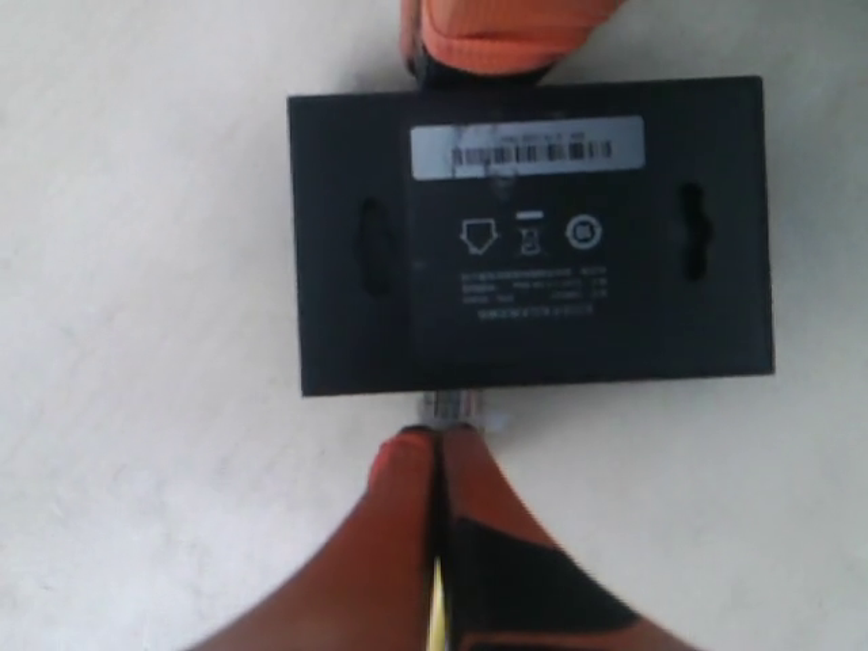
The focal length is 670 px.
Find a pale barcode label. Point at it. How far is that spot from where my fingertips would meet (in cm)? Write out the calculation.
Where the fingertips would meet: at (441, 473), depth ≈ 12.0 cm
Pale barcode label: at (594, 143), depth ≈ 10.3 cm
Ahead = object depth - fingertip depth = 10.3 - 12.0 = -1.7 cm
Right of the fingertips ≈ 2.3 cm
Down from the fingertips ≈ -5.5 cm
Straight-line distance = √(ahead² + right² + down²) = √((-1.7)² + 2.3² + (-5.5)²) = 6.2 cm
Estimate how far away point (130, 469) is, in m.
0.133
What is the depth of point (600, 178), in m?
0.104
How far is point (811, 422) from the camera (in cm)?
13.7
